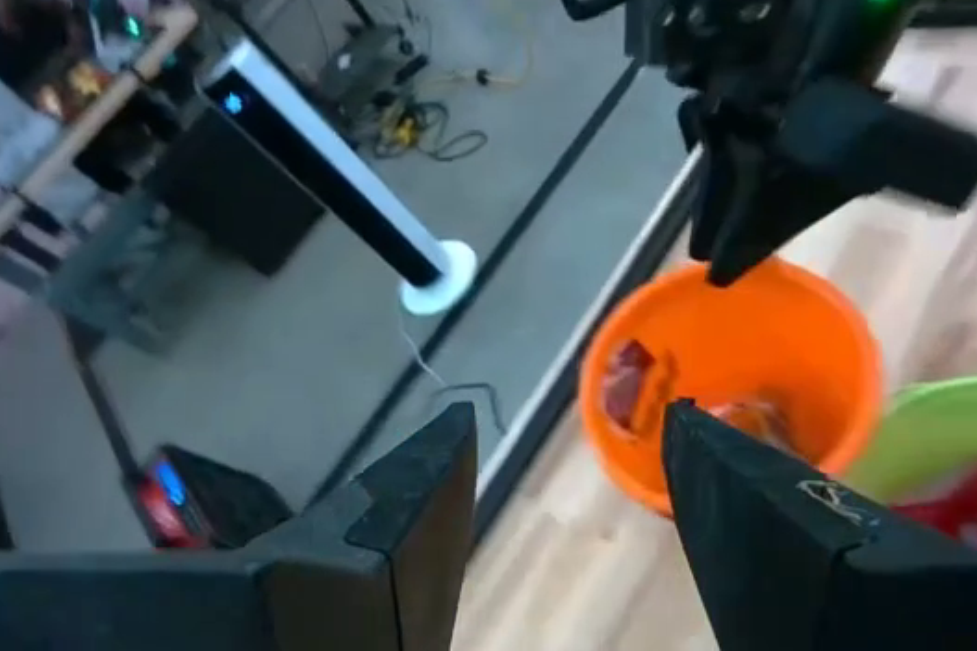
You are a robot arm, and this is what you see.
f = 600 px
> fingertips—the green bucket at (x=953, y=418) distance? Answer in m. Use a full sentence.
The green bucket is located 0.315 m from the end effector's fingertips.
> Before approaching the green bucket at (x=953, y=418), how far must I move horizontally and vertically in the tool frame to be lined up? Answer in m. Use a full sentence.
Move the gripper 0.227 m to the right and 0.104 m down.
